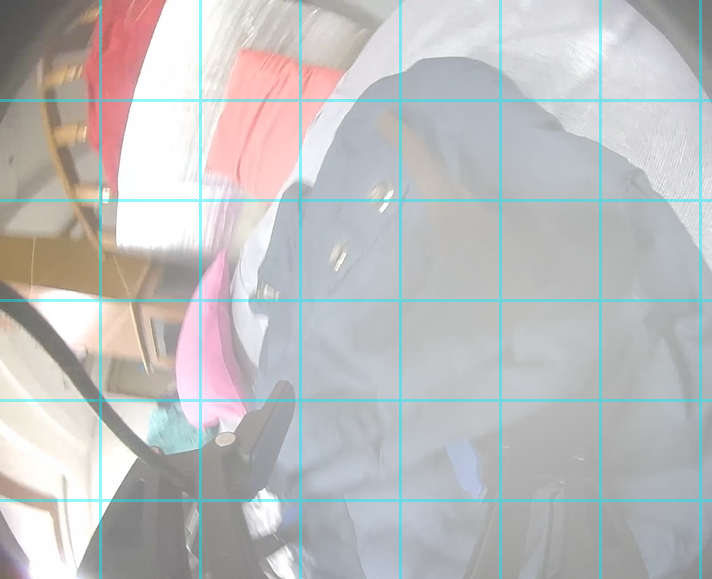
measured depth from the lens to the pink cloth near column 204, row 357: 54.5 centimeters
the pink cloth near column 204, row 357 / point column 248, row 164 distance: 51.5 centimeters
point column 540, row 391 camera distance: 7.4 centimeters
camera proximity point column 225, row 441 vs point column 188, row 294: point column 225, row 441
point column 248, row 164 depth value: 62.0 centimeters
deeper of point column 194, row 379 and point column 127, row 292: point column 127, row 292
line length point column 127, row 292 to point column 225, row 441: 110.9 centimeters
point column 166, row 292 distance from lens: 86.6 centimeters
